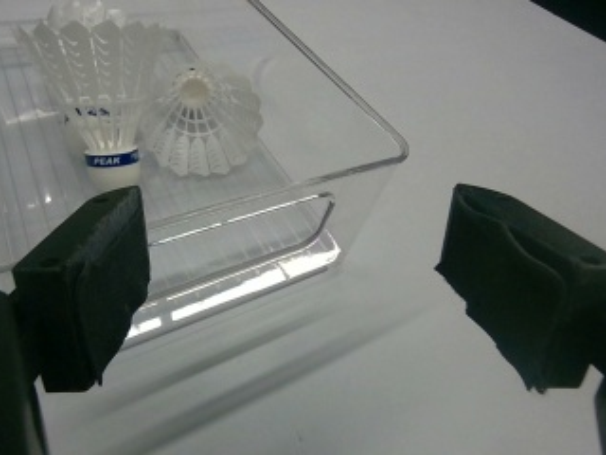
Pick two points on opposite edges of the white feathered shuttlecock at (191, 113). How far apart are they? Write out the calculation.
Physical size ≈ 6.3 cm
Edge pixels: (161, 93), (247, 151)
Size in pixels = √((247 − 161)² + (151 − 93)²) = 104 px
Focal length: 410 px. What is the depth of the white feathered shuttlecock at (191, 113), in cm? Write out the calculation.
Depth = focal length × physical size ÷ size in pixels = 410 × 6.3 ÷ 104 = 24.8 cm
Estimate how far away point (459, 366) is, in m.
0.193
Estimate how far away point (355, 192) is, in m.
0.163
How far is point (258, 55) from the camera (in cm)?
34.5
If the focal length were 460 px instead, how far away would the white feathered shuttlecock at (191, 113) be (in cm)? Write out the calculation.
Depth = focal length × physical size ÷ size in pixels = 460 × 6.3 ÷ 104 = 27.9 cm
